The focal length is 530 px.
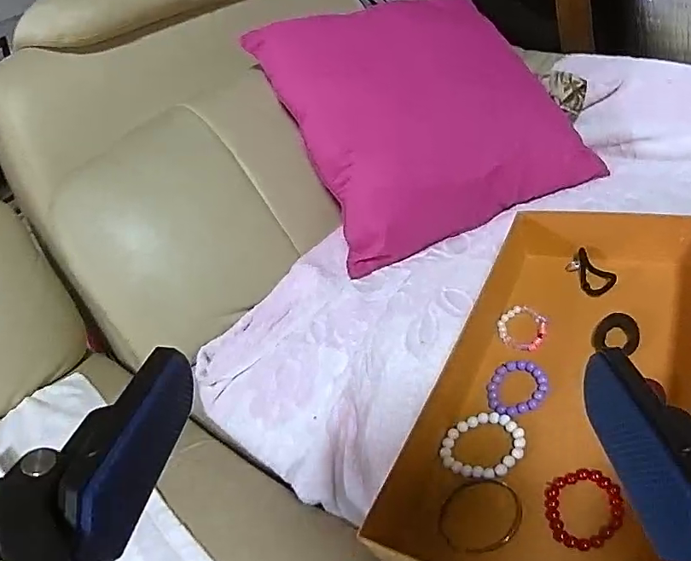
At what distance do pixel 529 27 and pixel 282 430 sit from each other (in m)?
0.99

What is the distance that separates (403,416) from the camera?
1.471ft

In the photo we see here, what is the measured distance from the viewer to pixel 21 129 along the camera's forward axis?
1.964ft

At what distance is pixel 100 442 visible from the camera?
0.08 metres

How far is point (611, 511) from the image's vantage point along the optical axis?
0.31 m

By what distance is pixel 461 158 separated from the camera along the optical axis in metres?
0.60

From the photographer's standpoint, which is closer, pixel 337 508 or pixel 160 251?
pixel 337 508

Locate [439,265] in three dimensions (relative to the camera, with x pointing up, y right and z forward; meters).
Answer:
(0.016, 0.108, 0.595)

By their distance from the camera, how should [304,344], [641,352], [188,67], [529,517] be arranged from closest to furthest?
[529,517], [641,352], [304,344], [188,67]

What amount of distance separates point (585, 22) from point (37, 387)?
1.19 meters

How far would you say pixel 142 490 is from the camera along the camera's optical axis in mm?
88

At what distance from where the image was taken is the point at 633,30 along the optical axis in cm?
102.8

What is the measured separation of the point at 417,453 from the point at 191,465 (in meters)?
0.23

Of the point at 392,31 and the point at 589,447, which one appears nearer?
the point at 589,447

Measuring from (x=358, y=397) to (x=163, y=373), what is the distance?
38.5 centimetres

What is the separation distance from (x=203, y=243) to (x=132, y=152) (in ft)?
0.51

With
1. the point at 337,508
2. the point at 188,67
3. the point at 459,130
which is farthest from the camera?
the point at 188,67

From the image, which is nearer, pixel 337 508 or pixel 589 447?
pixel 589 447

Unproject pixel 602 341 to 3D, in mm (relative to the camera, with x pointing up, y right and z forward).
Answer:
(-58, 220, 413)

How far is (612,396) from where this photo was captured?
0.323 feet

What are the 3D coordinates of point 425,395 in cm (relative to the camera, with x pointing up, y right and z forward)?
(-10.4, 7.0, 45.7)

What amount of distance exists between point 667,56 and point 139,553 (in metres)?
1.38

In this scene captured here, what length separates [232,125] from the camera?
0.65 metres
